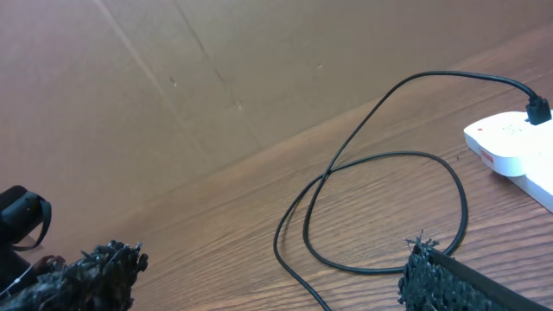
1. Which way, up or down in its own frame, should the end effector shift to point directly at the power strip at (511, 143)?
down
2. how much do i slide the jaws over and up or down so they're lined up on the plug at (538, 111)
22.4 cm right; 0.7 cm up
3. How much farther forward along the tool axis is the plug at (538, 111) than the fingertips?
16.0 cm
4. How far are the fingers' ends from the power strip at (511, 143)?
26.8 cm
